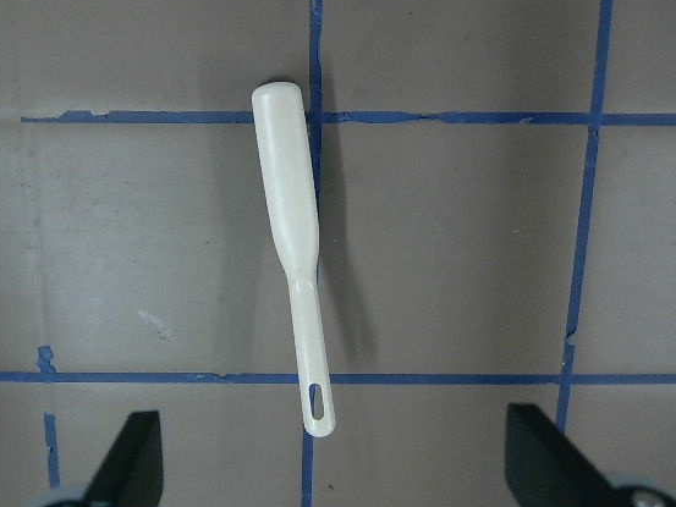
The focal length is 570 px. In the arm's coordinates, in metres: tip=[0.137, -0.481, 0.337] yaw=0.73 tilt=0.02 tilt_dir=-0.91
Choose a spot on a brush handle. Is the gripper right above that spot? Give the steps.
Brush handle: pixel (278, 106)
Where the gripper would land: (303, 241)
Gap right in the image ~ -0.017 m
Gap up in the image ~ 0.105 m
Image right, in the arm's axes = (cos(yaw), sin(yaw)) = (cos(0.73), sin(0.73)) = (0.745, 0.667)
Image up, in the arm's axes = (-sin(yaw), cos(yaw)) = (-0.667, 0.745)
Move = gap right * image right + gap up * image up = -0.017 * (0.745, 0.667) + 0.105 * (-0.667, 0.745) = (-0.083, 0.067) m
New position = tip + move = (0.137, -0.481) + (-0.083, 0.067) = (0.054, -0.414) m
Length of the move = sqrt((-0.083)**2 + 0.067**2) = 0.107 m
Lined up (within 0.02 m)? 0.107 >= 0.02, so no
